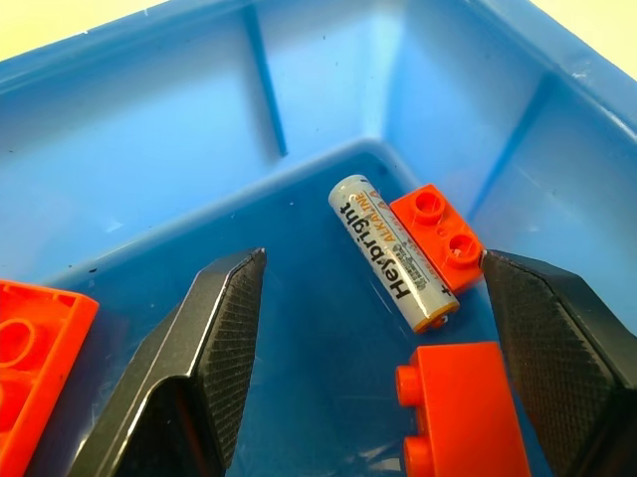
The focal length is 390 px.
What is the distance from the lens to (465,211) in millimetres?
116

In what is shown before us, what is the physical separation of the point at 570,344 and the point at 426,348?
0.031m

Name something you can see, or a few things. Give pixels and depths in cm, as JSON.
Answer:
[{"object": "small orange brick", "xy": [438, 237], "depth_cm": 11.5}]

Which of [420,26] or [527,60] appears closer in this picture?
[527,60]

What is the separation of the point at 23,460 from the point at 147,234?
6.7 centimetres

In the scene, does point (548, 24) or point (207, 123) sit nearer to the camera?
point (548, 24)

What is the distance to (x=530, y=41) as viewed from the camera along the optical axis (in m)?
0.078

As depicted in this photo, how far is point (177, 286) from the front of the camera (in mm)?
123

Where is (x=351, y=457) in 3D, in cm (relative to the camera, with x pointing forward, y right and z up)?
(9.8, 1.0, -5.6)

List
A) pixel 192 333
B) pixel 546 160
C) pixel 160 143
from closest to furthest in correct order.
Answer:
pixel 192 333, pixel 546 160, pixel 160 143

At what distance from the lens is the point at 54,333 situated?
10.7cm

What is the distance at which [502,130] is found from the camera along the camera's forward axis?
0.093 m

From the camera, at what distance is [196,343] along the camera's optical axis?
61 mm

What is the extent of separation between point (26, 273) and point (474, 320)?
0.429 ft

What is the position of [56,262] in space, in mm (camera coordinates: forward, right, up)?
(116, -77, -7)

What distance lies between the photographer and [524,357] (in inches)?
3.18

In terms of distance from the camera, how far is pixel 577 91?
7.2cm

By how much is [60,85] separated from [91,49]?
0.010 meters
